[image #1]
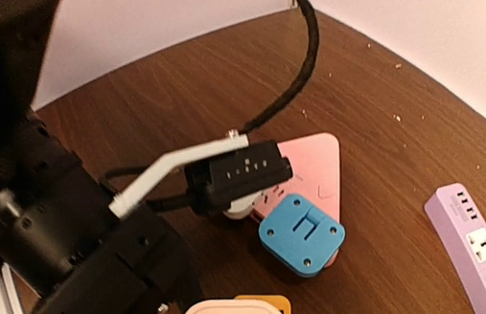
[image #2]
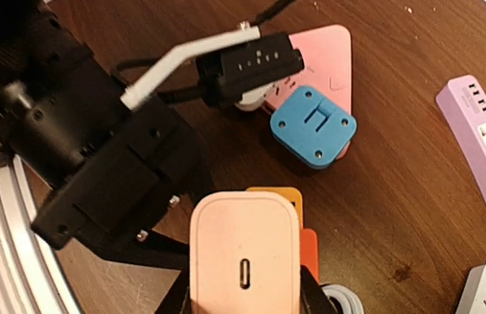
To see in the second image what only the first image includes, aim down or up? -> up
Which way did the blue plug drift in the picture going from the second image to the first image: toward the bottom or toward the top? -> toward the bottom
